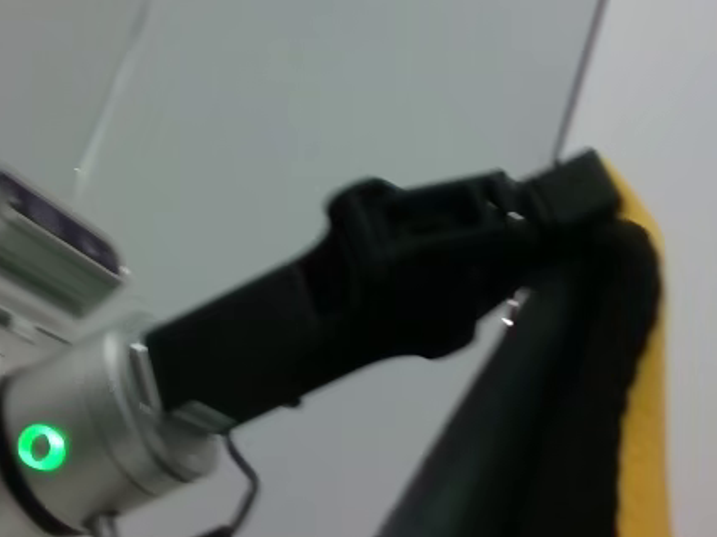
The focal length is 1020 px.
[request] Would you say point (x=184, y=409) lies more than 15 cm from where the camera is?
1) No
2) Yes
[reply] 2)
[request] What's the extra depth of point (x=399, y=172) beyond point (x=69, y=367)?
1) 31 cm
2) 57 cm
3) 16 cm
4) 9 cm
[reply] 2)
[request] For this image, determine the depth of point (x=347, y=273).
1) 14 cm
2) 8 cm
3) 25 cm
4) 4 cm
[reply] 3)
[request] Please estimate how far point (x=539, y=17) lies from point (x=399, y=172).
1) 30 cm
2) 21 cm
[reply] 2)
